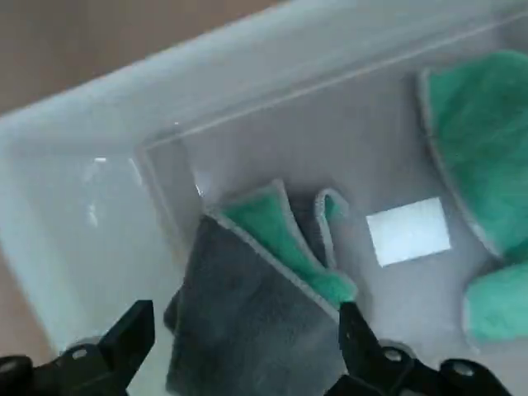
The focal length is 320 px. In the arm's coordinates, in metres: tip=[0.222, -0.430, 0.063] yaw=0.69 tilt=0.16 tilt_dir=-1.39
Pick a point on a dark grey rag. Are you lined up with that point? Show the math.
Dark grey rag: at (255, 317)
Going straight down, the gripper lands at: (252, 292)
Error right in the picture: about 0.002 m
Error up in the picture: about -0.012 m
Picture right, in the arm's axes = (cos(yaw), sin(yaw)) = (cos(0.69), sin(0.69)) = (0.771, 0.637)
Picture up, in the arm's axes = (-sin(yaw), cos(yaw)) = (-0.637, 0.771)
Move = error right * picture right + error up * picture up = 0.002 * (0.771, 0.637) + (-0.012) * (-0.637, 0.771) = (0.009, -0.008) m
Target = tip + move = (0.222, -0.430) + (0.009, -0.008) = (0.231, -0.438) m
Length of the move = sqrt(0.009^2 + (-0.008)^2) = 0.012 m
Lined up (within 0.02 m)? 0.012 < 0.02, so yes
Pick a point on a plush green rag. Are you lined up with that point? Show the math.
Plush green rag: at (487, 148)
Going straight down, the gripper lands at: (252, 292)
Error right in the picture: about 0.132 m
Error up in the picture: about 0.072 m
Picture right, in the arm's axes = (cos(yaw), sin(yaw)) = (cos(0.69), sin(0.69)) = (0.771, 0.637)
Picture up, in the arm's axes = (-sin(yaw), cos(yaw)) = (-0.637, 0.771)
Move = error right * picture right + error up * picture up = 0.132 * (0.771, 0.637) + 0.072 * (-0.637, 0.771) = (0.056, 0.140) m
Target = tip + move = (0.222, -0.430) + (0.056, 0.140) = (0.278, -0.290) m
Length of the move = sqrt(0.056^2 + 0.140^2) = 0.151 m
Lined up (within 0.02 m)? 0.151 >= 0.02, so no
